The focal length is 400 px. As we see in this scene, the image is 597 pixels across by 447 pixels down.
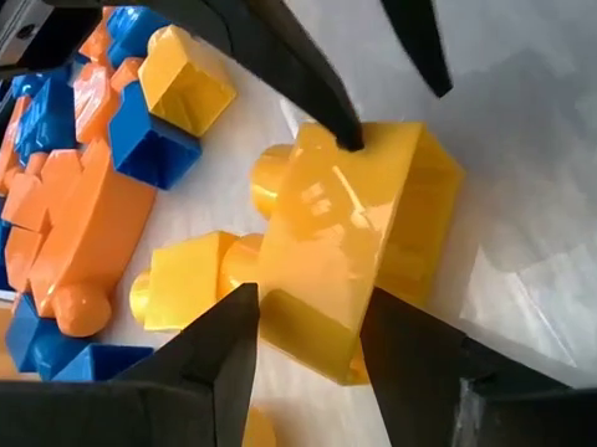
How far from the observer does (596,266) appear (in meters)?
0.095

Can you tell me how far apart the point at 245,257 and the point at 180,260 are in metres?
0.029

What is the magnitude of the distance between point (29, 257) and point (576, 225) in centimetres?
26.6

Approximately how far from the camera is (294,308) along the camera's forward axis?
9.9 centimetres

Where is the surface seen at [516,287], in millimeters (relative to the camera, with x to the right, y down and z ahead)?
(53, 16, 103)

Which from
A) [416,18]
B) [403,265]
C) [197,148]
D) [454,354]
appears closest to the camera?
[454,354]

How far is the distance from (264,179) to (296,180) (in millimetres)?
15

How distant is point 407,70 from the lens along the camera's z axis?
0.453 feet

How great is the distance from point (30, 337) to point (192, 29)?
0.637ft

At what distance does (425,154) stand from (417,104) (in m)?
0.034

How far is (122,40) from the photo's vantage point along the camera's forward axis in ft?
0.747

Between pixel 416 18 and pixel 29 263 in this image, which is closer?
pixel 416 18

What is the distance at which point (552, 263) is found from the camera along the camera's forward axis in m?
0.100

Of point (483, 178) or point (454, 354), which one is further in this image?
point (483, 178)

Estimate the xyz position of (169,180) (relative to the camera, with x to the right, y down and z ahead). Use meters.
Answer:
(-0.067, -0.022, 0.205)

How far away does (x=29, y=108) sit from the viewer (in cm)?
32.7

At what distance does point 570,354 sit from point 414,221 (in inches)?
1.79

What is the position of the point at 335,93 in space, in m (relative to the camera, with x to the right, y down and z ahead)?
(0.008, -0.029, 0.092)

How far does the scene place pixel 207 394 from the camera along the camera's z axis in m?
0.054

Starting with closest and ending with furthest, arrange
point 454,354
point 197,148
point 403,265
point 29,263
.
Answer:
1. point 454,354
2. point 403,265
3. point 197,148
4. point 29,263

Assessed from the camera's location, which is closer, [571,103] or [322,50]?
[571,103]

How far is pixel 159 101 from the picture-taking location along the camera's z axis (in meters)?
0.179

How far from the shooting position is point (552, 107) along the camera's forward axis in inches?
4.27
